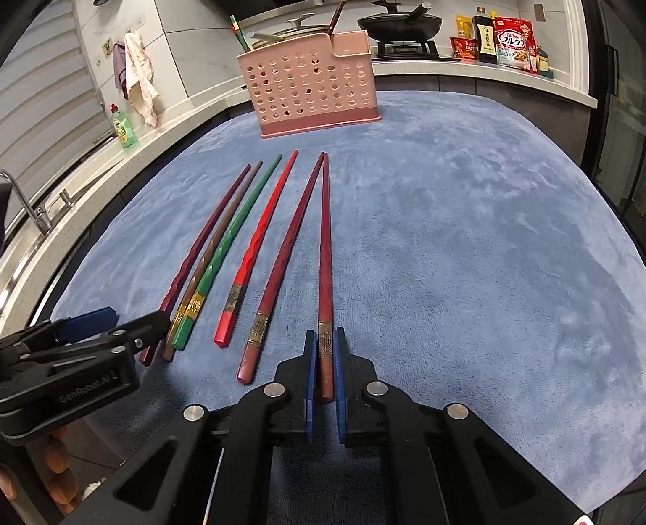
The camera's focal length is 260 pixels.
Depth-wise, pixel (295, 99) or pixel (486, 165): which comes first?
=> Should be pixel (486, 165).
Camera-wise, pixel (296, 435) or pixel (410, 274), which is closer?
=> Pixel (296, 435), I think.
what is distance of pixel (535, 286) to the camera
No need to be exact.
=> 12cm, roughly.
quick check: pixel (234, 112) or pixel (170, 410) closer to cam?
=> Pixel (170, 410), by the look of it.
